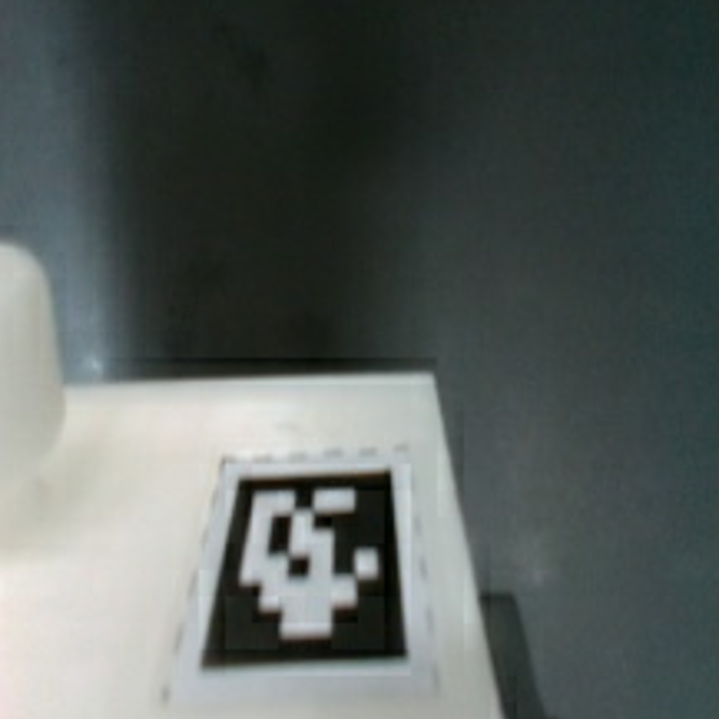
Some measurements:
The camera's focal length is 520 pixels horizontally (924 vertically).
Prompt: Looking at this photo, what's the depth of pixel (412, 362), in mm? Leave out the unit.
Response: 134

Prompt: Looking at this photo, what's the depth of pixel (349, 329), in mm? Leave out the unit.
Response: 133

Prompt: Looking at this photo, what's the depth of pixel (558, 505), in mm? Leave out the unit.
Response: 142

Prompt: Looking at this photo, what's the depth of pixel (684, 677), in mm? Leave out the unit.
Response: 153

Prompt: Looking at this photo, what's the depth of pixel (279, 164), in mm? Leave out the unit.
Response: 124

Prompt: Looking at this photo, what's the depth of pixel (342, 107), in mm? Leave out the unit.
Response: 121

